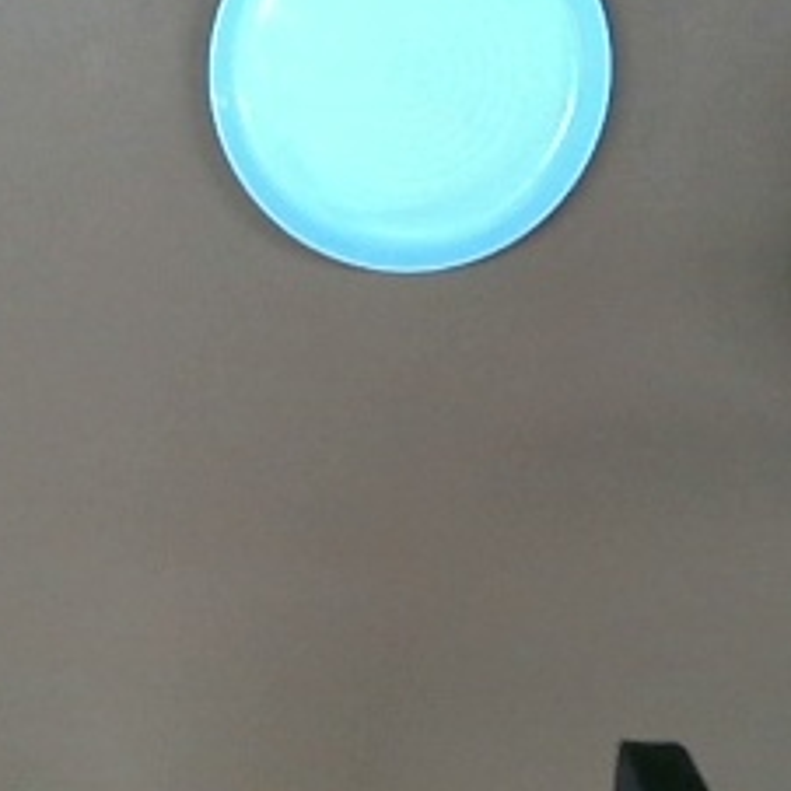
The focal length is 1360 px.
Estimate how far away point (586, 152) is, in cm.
63.6
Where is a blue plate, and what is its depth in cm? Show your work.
Pixel: (407, 47)
Opposite edges: (211, 70), (610, 70)
Apparent size = 610 - 211 = 399 px
True size: about 18.5 cm
Depth = focal length * true size / apparent size = 1360 * 18.5 / 399 = 63.1 cm
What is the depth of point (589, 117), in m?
0.633
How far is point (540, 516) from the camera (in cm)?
68.3
